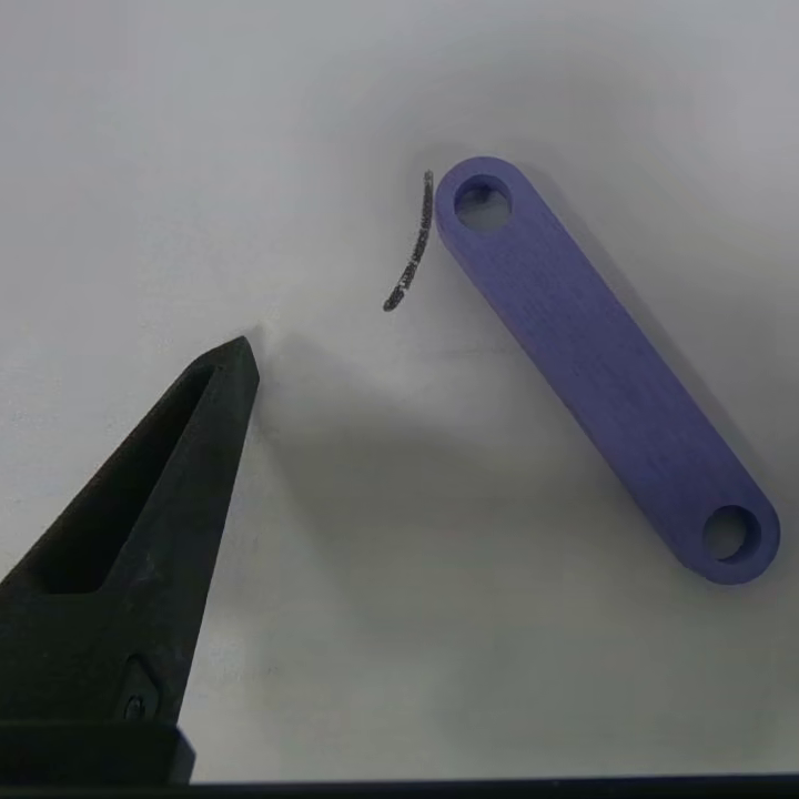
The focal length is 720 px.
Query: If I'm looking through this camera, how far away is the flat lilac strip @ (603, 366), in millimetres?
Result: 122mm
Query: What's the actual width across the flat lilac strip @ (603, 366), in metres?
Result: 0.018m
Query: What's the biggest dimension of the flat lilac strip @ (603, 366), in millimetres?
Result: 88mm
